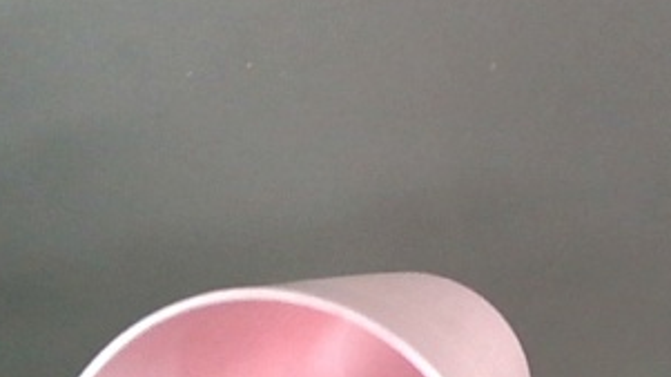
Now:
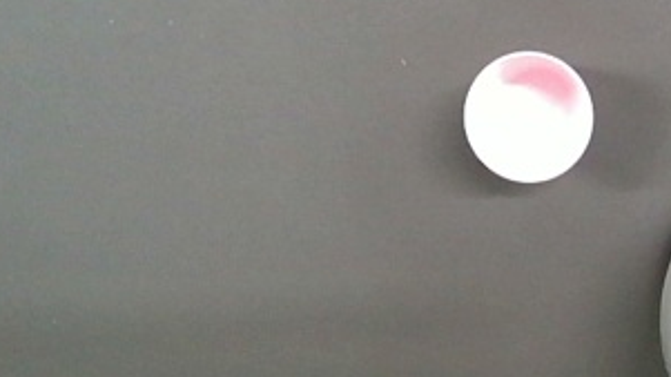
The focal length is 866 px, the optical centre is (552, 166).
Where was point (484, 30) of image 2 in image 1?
[572, 21]
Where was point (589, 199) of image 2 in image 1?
out of view
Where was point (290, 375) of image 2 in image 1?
out of view
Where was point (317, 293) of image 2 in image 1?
hidden
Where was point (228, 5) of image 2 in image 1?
[304, 38]
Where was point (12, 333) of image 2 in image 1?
out of view
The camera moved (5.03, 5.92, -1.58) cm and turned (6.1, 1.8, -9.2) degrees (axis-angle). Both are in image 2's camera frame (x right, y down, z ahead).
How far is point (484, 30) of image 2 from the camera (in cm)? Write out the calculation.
In image 1: (572, 21)
Lens distortion: small
Without the rotation = (572, 21) rotated by (-6.1, -1.8, 9.2) degrees = (560, 117)
Shift in y = 117 - 30 = 87 px
Pixels from centre = 117 - 166 = -49 px
Depth = (focal length × move down - pixels from centre × move ahead) / shift = (866 × 5.92 - (-49) × (-1.58)) / 87 = (5126.72 - 77.42) / 87 = 5049.3 / 87 = 58.0 cm
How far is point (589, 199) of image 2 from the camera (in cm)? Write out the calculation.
In image 1: out of view, so can't triangulate
Depth by eye ≈ 59.7 cm
